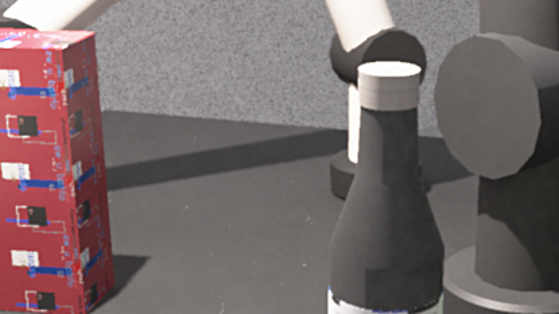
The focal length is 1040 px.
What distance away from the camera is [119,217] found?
0.98 m

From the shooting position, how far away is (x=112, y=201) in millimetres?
1024

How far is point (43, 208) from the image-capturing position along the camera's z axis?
0.76 metres

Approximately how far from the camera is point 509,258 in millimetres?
717

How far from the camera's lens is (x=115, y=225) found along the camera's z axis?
0.96 metres

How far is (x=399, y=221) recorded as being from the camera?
50.9cm

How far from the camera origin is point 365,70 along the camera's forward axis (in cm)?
50.5

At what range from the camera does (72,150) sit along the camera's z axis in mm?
746
